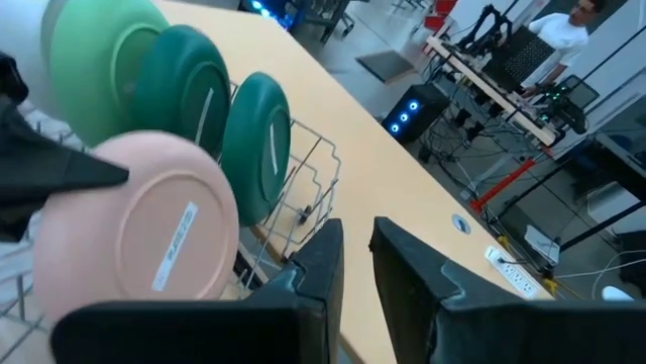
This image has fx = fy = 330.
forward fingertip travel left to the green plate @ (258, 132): 35.4 cm
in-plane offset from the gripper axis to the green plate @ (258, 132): 10.0 cm to the left and 4.4 cm down
